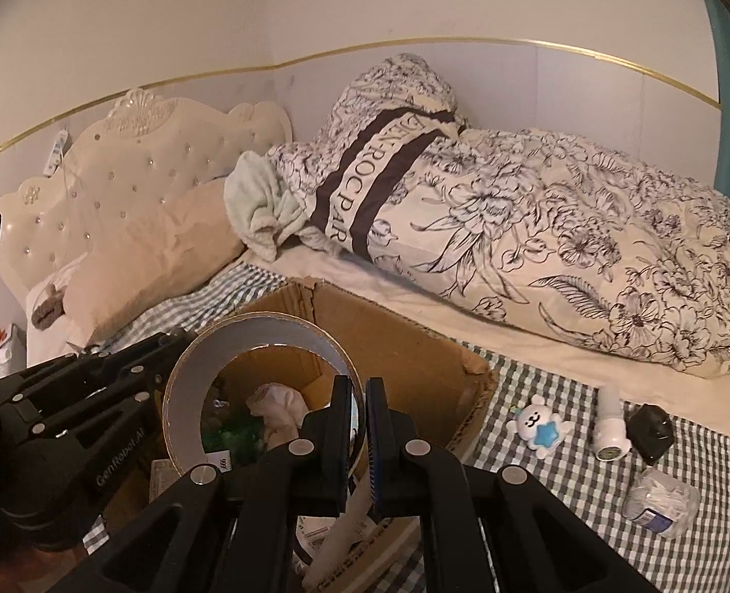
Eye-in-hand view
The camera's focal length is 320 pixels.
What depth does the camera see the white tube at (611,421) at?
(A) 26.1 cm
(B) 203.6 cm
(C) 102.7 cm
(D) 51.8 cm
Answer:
(A) 26.1 cm
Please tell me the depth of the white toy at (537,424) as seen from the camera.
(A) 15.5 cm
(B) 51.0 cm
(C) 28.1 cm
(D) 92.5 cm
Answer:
(C) 28.1 cm
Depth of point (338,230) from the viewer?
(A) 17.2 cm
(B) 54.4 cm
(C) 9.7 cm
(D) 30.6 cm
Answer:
(B) 54.4 cm
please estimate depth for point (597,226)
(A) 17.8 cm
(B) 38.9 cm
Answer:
(B) 38.9 cm
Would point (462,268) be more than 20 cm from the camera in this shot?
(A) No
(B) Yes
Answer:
(B) Yes
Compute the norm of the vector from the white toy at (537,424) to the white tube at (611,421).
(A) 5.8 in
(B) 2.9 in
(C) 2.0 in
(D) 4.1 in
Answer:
(D) 4.1 in
